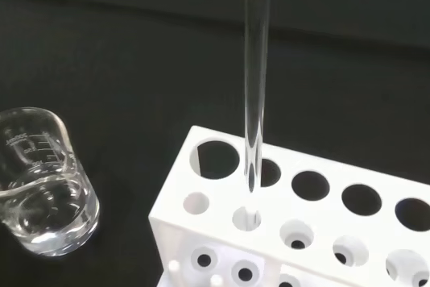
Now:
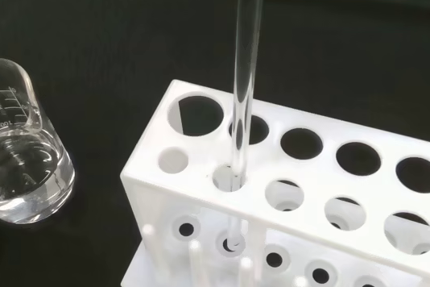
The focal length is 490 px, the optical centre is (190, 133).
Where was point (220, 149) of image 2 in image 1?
[236, 191]
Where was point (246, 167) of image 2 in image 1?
[260, 208]
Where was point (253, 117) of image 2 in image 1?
[264, 161]
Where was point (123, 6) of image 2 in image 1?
[139, 46]
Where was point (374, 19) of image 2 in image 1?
[373, 58]
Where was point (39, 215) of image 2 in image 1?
[67, 247]
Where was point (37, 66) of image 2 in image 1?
[60, 104]
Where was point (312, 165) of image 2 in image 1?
[320, 206]
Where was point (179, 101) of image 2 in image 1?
[199, 146]
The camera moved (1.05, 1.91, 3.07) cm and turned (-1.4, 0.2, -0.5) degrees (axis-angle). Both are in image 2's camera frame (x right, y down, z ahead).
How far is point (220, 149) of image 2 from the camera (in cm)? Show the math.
Same point in image 1: (236, 191)
Lens distortion: small
With the camera's turn undone = (236, 191) rotated by (1.4, -0.2, 0.5) degrees = (234, 179)
Parallax in y = 179 - 149 = 30 px
Pixels from centre = 179 - 133 = 46 px
Depth = (focal length * move down - pixels from centre * move ahead) / parallax = (490 * 1.91 - 46 * 3.07) / 30 = (935.9 - 141.22) / 30 = 794.68 / 30 = 26.5 cm
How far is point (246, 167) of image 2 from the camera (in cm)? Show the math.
Same point in image 1: (260, 208)
Lens distortion: small
With the camera's turn undone = (260, 208) rotated by (1.4, -0.2, 0.5) degrees = (257, 196)
Parallax in y = 196 - 167 = 29 px
Pixels from centre = 196 - 133 = 63 px
Depth = (focal length * move down - pixels from centre * move ahead) / parallax = (490 * 1.91 - 63 * 3.07) / 29 = (935.9 - 193.41) / 29 = 742.49 / 29 = 25.6 cm
